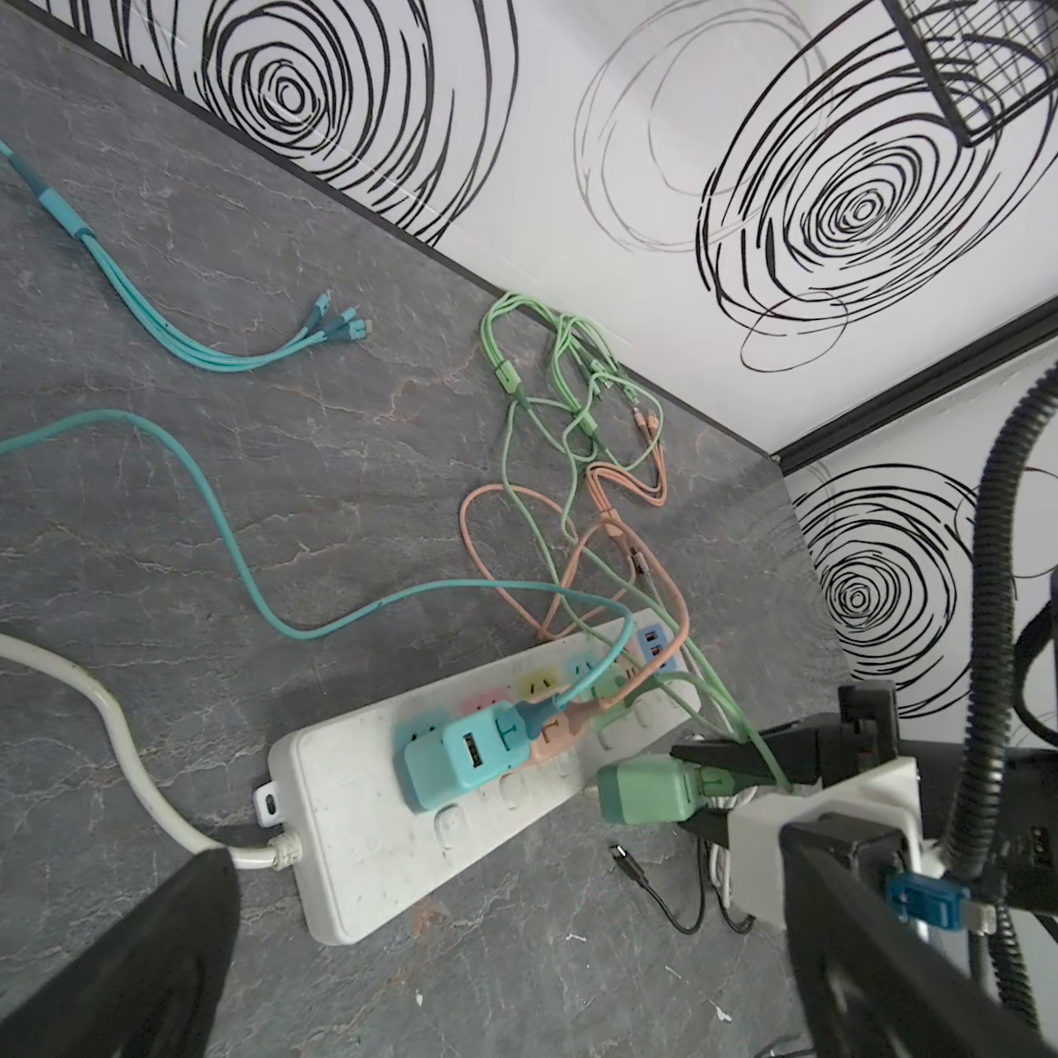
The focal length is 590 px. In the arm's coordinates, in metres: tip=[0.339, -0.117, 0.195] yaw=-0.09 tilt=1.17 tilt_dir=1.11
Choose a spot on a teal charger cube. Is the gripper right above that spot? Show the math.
Teal charger cube: pixel (474, 747)
Where the gripper would land: (180, 906)
Gap right in the picture ≈ 0.080 m
Gap up in the picture ≈ 0.053 m
Picture right, in the arm's axes = (cos(yaw), sin(yaw)) = (cos(-0.09), sin(-0.09)) = (0.996, -0.090)
Picture up, in the arm's axes = (-sin(yaw), cos(yaw)) = (0.090, 0.996)
Move = gap right × picture right + gap up × picture up = 0.080 × (0.996, -0.090) + 0.053 × (0.090, 0.996) = (0.084, 0.046) m
Goal = tip + move = (0.339, -0.117) + (0.084, 0.046) = (0.423, -0.071) m
Distance to move = √(0.084² + 0.046²) = 0.096 m
Lined up (within 0.02 m)? 0.096 ≥ 0.02, so no
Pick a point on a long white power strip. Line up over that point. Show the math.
Long white power strip: pixel (380, 853)
Where the gripper would land: (180, 906)
Gap right in the picture ≈ 0.064 m
Gap up in the picture ≈ 0.019 m
Picture right, in the arm's axes = (cos(yaw), sin(yaw)) = (cos(-0.09), sin(-0.09)) = (0.996, -0.090)
Picture up, in the arm's axes = (-sin(yaw), cos(yaw)) = (0.090, 0.996)
Move = gap right × picture right + gap up × picture up = 0.064 × (0.996, -0.090) + 0.019 × (0.090, 0.996) = (0.065, 0.013) m
Goal = tip + move = (0.339, -0.117) + (0.065, 0.013) = (0.404, -0.104) m
Distance to move = √(0.065² + 0.013²) = 0.066 m
Already lined up (within 0.02 m)? 0.066 ≥ 0.02, so no
